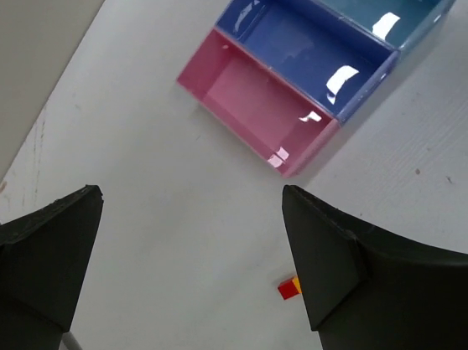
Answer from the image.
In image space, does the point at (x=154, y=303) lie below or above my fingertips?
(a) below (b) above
a
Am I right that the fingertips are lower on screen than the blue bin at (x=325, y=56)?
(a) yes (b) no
a
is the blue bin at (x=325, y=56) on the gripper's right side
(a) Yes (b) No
a
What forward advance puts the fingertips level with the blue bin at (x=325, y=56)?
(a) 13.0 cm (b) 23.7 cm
b
